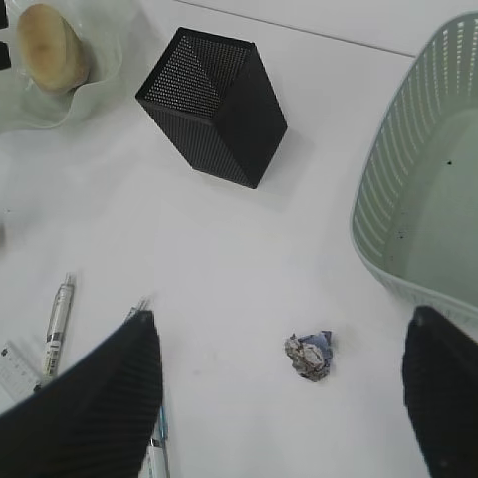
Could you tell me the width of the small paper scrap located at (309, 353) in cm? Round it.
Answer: 3
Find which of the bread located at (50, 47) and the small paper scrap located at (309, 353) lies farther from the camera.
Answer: bread
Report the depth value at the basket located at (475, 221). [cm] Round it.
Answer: 38
